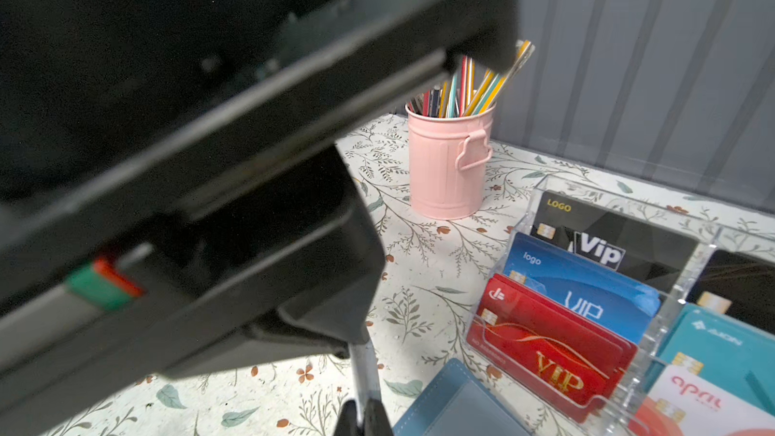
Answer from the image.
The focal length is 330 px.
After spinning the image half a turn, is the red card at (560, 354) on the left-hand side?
yes

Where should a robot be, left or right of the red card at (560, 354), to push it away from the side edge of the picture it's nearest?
right

